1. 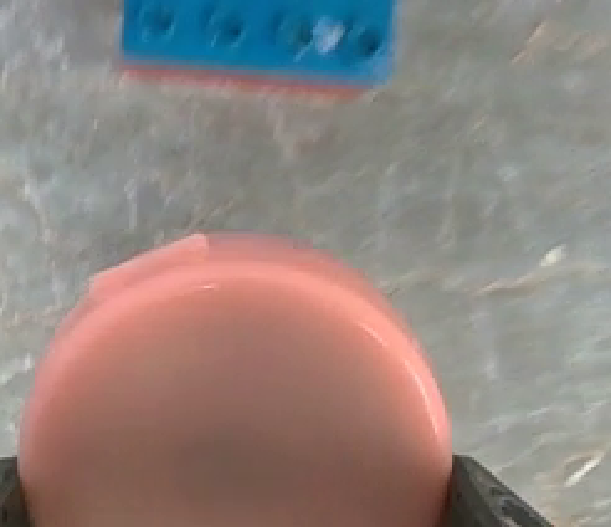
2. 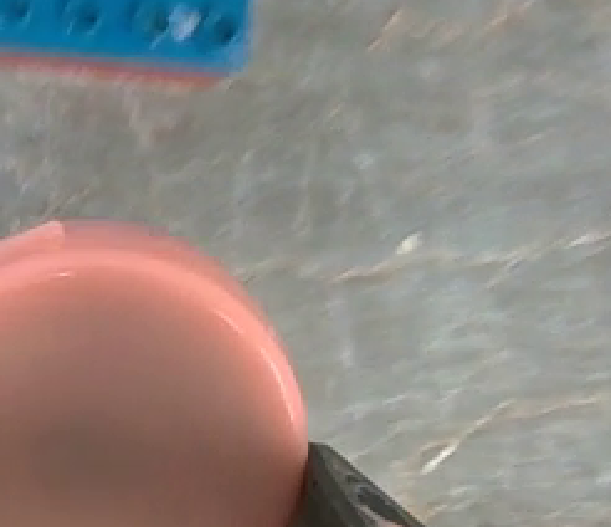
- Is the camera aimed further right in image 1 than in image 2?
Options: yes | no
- no
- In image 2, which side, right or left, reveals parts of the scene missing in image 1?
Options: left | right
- right
